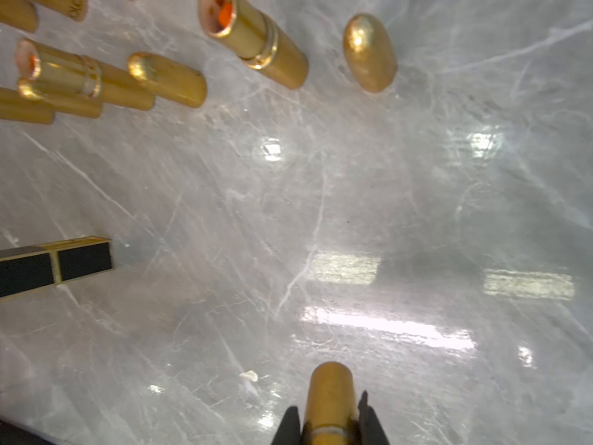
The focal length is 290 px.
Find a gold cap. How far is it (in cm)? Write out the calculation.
Position in the image: (367, 44)
Edges: (346, 60), (391, 44)
Size in the image = sqrt((391 - 346)**2 + (60 - 44)**2) = 48 px
Physical size ~ 1.9 cm
Depth = focal length * physical size / size in the image = 290 * 1.9 / 48 = 11.5 cm
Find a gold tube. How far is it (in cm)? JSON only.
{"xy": [163, 77], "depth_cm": 14.9}
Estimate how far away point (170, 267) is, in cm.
20.9
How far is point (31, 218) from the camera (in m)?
0.250
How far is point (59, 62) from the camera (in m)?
0.140
